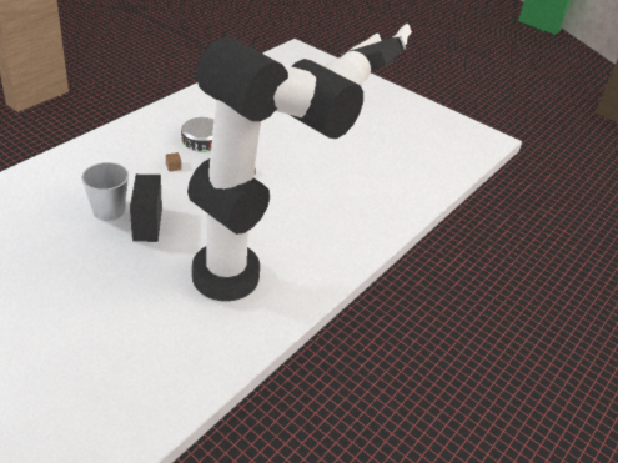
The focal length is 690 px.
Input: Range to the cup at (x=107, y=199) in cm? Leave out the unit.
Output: 116.8
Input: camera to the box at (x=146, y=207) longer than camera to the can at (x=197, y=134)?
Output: No.
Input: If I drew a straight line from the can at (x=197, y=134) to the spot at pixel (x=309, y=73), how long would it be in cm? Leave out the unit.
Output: 49.6
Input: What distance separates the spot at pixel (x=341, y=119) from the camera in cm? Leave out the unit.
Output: 95.0
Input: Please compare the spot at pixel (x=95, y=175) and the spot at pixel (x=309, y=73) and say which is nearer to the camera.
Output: spot at pixel (x=309, y=73)
